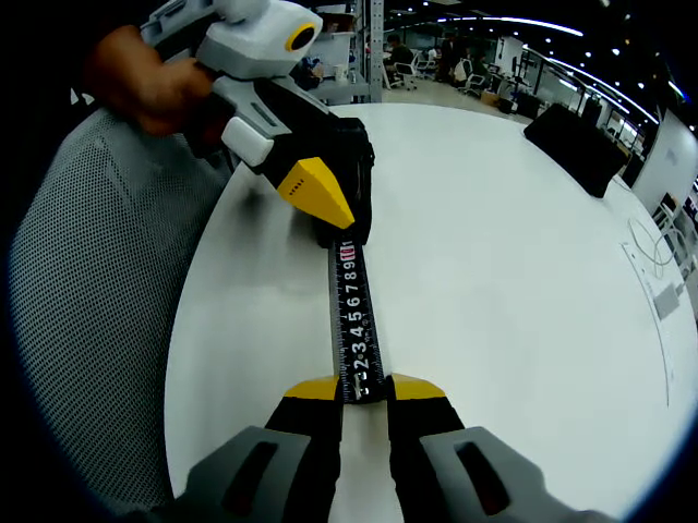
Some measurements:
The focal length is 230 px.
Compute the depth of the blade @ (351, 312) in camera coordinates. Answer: 5 inches
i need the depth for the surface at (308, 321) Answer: 6 inches
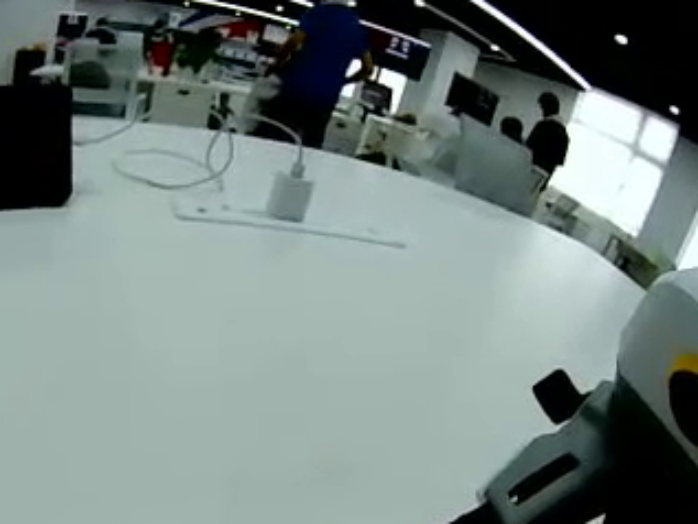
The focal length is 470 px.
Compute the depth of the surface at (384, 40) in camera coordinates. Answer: 137 inches
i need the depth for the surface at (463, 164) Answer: 64 inches
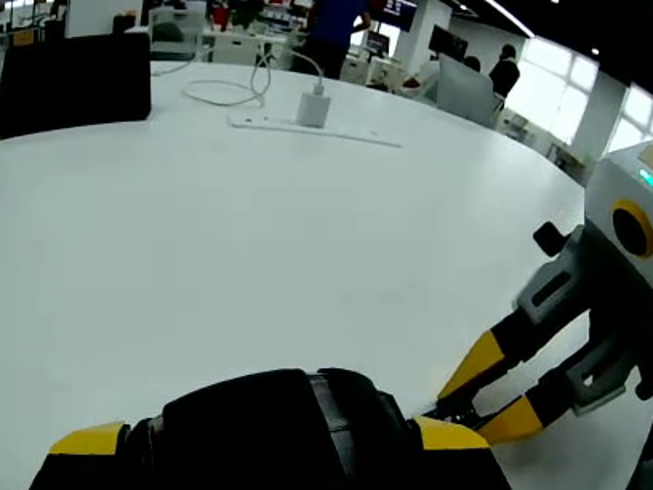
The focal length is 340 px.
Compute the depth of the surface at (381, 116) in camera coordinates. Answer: 30 inches
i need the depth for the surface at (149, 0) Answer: 156 inches
